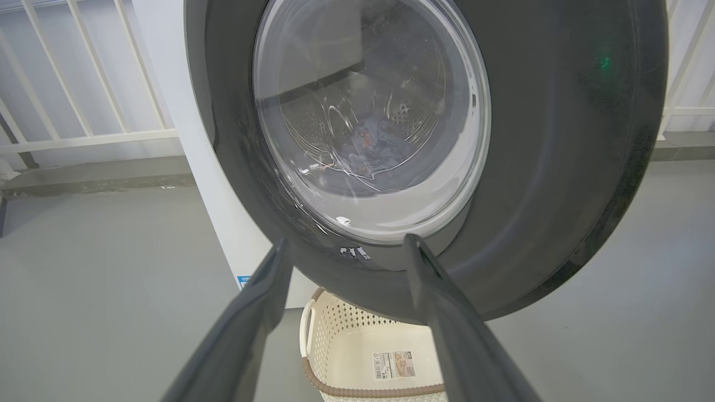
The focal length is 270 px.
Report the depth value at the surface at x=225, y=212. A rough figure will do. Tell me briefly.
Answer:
Measured from the camera, the surface at x=225, y=212 is 48 cm away.
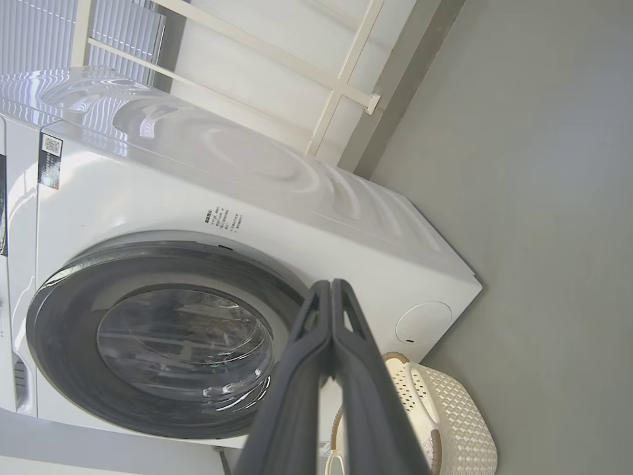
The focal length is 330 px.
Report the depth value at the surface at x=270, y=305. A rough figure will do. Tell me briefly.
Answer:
Measured from the camera, the surface at x=270, y=305 is 47 cm away.
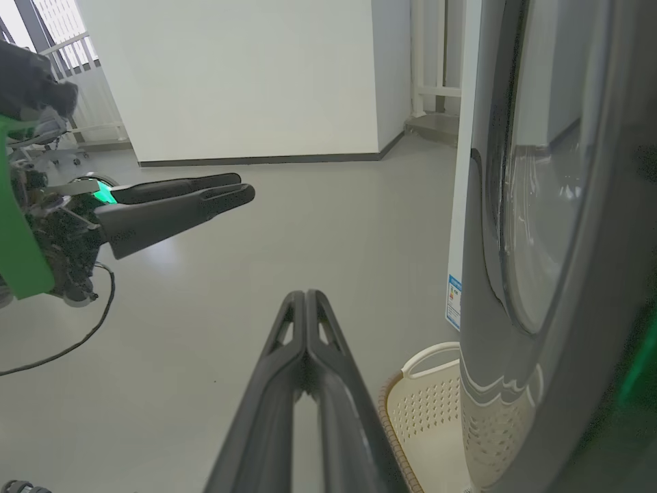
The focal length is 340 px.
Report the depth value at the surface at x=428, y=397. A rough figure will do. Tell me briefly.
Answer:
Measured from the camera, the surface at x=428, y=397 is 49 cm away.
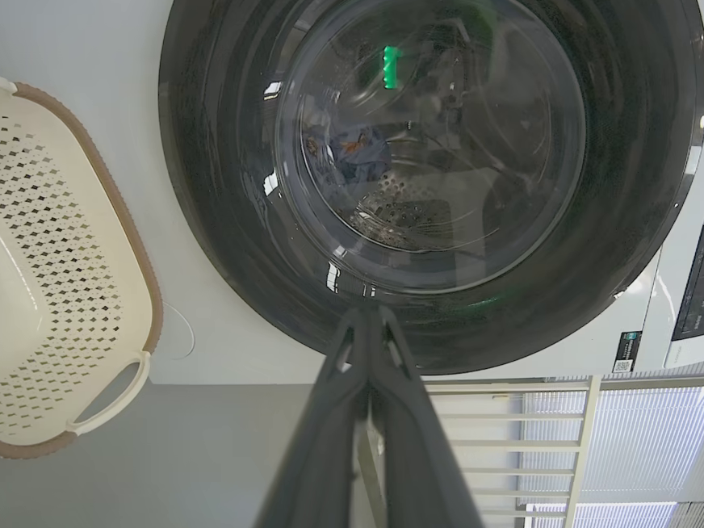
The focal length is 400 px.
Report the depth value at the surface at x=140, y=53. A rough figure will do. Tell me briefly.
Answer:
Measured from the camera, the surface at x=140, y=53 is 35 cm away.
